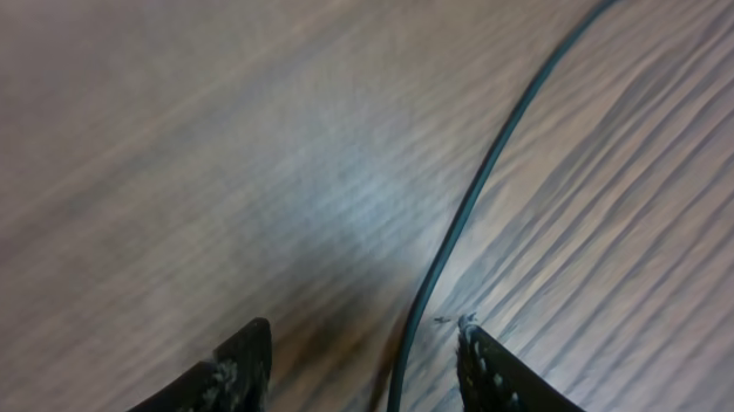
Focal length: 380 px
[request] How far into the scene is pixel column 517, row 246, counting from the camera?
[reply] 14.2 centimeters.
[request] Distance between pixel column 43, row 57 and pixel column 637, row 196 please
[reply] 24.2 centimeters.
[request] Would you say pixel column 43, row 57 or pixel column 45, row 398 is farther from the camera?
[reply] Pixel column 43, row 57.
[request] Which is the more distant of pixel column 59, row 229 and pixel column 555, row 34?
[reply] Pixel column 555, row 34.
